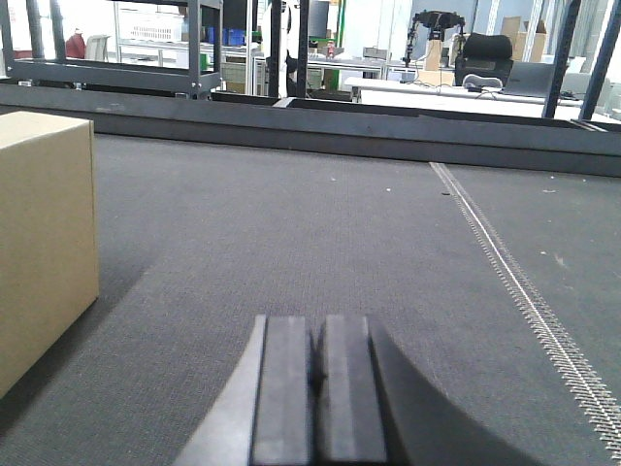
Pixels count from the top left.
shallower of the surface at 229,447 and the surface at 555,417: surface at 229,447
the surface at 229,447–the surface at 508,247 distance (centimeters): 56.1
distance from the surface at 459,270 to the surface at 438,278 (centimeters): 3.4
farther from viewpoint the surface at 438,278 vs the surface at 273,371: surface at 438,278
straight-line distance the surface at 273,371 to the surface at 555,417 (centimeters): 29.6
